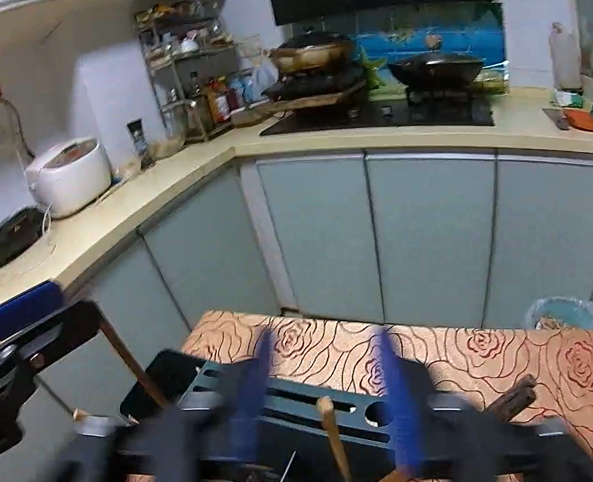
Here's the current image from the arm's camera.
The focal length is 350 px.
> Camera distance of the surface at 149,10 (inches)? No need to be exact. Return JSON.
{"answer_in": 41}
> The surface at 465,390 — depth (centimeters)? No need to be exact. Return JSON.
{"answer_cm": 34}
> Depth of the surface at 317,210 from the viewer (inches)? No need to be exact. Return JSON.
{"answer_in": 44}
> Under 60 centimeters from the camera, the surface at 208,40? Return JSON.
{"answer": false}
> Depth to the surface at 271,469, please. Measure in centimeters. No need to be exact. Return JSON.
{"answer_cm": 24}
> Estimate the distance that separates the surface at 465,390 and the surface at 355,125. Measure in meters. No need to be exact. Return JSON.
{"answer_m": 0.84}
